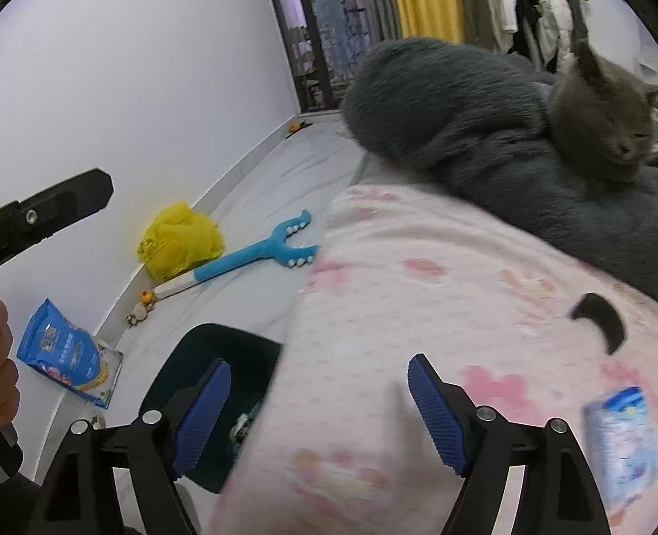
### Work out how far the point at [256, 68] is from the camera's viewpoint. I need it in cm.
The point at [256, 68] sits about 145 centimeters away.

### distance camera the point at [231, 232]
I need it in cm.
The depth is 110 centimeters.

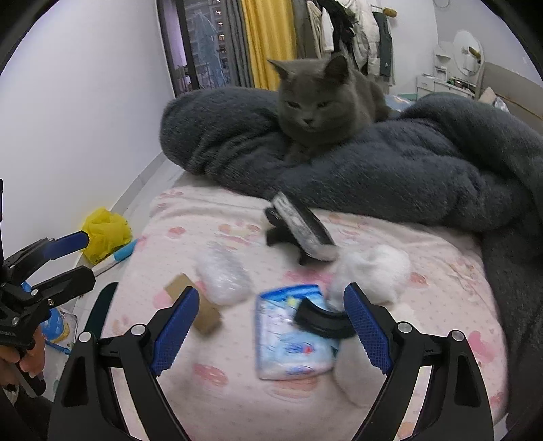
### Work out how far the point at [408, 167] is from the camera's viewpoint. I need it in cm.
The point at [408, 167] sits about 20 centimeters away.

### distance camera the point at [346, 264]
I need it in cm.
The depth is 14 centimeters.

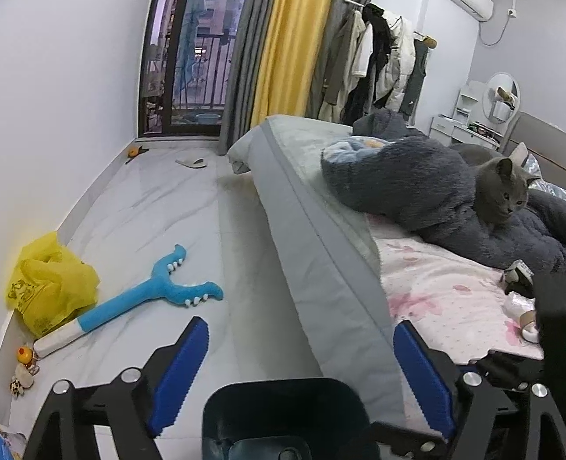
### Work out how far the point at [102, 203] is from the camera's viewpoint. I need it in cm.
The point at [102, 203] sits about 116 centimeters away.

### distance camera the point at [242, 111]
I need it in cm.
The depth is 177 centimeters.

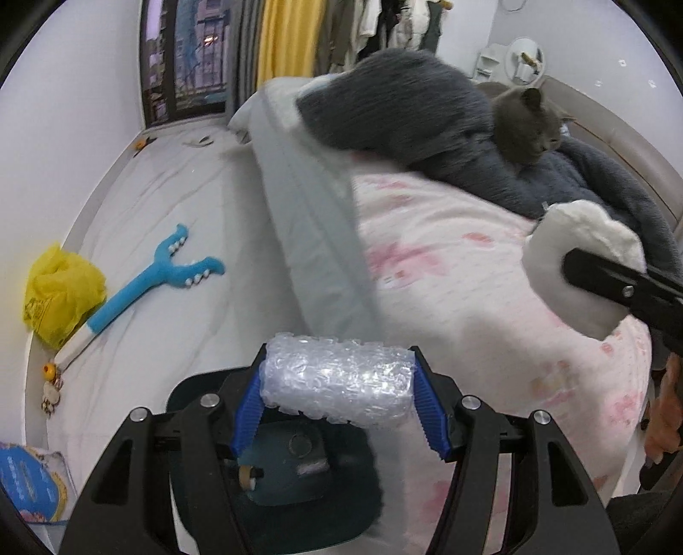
### Work out how far the point at [444, 495] is from the camera's viewpoint. I need it in cm.
The point at [444, 495] sits about 13 centimeters away.

### distance camera the point at [296, 224]
I need it in cm.
The depth is 39 centimeters.

